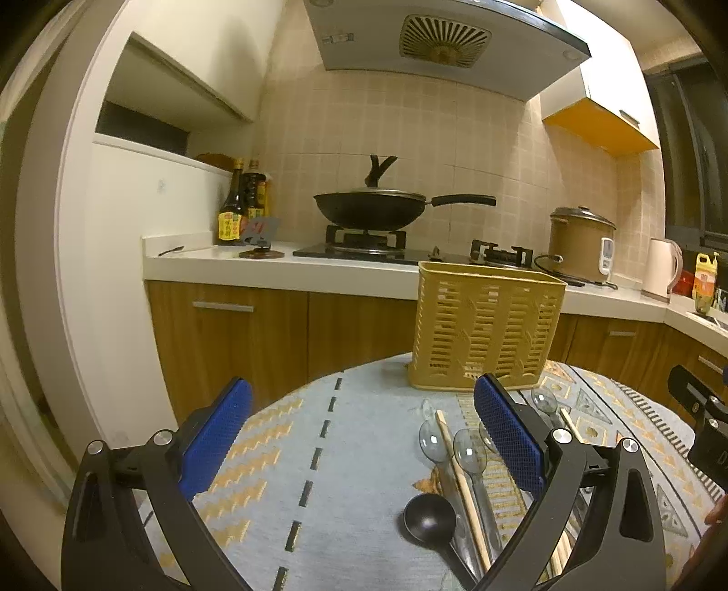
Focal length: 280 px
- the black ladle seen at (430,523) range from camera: 14cm
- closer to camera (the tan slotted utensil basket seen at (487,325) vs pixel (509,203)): the tan slotted utensil basket seen at (487,325)
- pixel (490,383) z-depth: 10cm
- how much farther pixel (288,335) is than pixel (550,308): 25cm
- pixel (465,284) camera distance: 28cm
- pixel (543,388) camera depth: 31cm
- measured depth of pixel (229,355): 54cm
